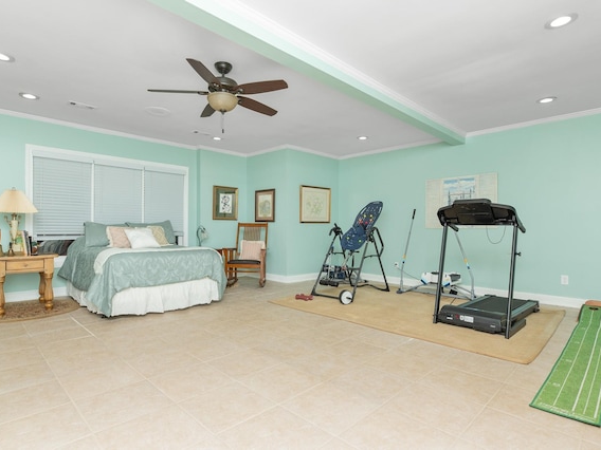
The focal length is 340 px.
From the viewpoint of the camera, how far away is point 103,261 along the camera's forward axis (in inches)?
151

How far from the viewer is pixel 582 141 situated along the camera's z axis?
4.39 metres

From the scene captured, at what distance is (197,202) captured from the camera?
20.8 ft

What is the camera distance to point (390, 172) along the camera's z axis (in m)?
6.36

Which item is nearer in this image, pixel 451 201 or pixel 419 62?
pixel 419 62

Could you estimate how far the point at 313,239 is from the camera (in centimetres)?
676

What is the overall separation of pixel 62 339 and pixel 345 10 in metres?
3.65

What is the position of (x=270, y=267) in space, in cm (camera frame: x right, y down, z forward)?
(-59, 84, 659)

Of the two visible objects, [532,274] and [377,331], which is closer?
[377,331]

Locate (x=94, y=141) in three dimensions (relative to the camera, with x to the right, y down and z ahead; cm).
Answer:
(-317, -130, 518)

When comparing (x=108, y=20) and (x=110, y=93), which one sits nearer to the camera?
(x=108, y=20)

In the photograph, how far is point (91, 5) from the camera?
230 centimetres

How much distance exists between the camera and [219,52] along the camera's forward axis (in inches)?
114

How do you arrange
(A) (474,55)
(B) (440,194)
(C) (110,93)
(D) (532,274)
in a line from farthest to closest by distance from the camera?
(B) (440,194)
(D) (532,274)
(C) (110,93)
(A) (474,55)

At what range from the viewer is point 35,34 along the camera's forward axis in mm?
2647

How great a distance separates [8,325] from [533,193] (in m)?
6.59

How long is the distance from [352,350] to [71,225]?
450 centimetres

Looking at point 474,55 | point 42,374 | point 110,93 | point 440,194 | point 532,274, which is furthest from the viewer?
point 440,194

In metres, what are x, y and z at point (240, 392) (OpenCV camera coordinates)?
(-0.38, 1.06, 2.13)

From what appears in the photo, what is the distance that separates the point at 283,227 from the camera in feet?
20.8

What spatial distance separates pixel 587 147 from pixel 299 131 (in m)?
3.84

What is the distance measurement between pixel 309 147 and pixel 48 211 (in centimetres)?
430

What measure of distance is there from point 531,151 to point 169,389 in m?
5.28
